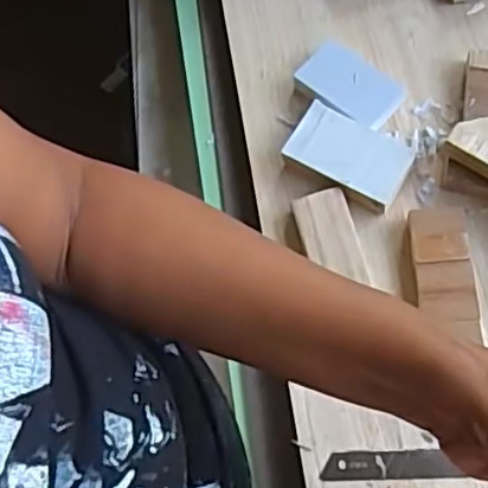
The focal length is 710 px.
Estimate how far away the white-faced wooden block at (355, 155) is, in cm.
54.6
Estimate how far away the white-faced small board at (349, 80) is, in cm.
58.0
